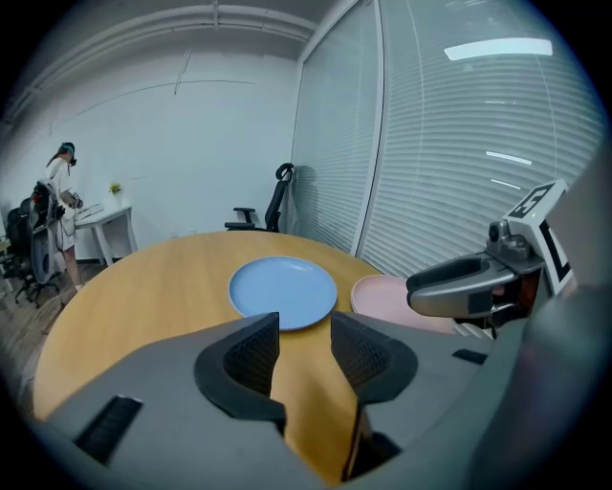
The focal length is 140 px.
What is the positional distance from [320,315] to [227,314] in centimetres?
19.8

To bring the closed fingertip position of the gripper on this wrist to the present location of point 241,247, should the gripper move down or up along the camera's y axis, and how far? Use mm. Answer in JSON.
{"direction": "up", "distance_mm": 44}

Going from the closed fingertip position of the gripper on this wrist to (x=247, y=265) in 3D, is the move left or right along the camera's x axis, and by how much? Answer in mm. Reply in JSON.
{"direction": "left", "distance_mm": 172}

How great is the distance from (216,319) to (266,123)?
73.23 inches

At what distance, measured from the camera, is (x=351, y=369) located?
0.070 metres

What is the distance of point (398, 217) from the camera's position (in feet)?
1.494

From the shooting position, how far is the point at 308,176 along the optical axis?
3.589 feet

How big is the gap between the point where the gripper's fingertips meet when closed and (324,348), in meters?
0.190

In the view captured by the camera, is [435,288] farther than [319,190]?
No

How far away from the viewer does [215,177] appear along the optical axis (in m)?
1.368

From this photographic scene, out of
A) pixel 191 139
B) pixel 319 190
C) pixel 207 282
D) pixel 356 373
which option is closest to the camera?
pixel 356 373

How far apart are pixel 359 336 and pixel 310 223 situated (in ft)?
3.544

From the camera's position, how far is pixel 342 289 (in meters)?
0.394

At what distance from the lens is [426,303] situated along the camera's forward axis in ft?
0.360

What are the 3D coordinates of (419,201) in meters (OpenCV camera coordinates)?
(0.354, -0.137, 0.377)

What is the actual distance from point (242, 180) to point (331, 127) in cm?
114.6

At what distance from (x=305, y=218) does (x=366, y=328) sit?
3.834ft

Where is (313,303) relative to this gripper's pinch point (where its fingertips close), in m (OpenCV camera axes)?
(0.009, 0.087, 0.221)

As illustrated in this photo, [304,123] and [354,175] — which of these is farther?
[304,123]

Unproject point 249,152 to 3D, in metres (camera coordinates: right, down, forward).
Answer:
(-0.632, -1.026, 1.389)

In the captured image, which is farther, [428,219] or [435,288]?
[428,219]

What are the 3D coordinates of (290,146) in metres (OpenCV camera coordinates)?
(-0.185, -1.142, 1.493)

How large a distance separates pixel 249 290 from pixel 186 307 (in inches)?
5.95

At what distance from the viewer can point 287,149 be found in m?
1.499

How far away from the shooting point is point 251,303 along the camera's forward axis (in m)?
0.303

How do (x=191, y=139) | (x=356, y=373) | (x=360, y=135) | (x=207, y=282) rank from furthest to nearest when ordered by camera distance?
(x=191, y=139)
(x=360, y=135)
(x=207, y=282)
(x=356, y=373)

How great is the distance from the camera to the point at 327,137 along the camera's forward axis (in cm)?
79.5
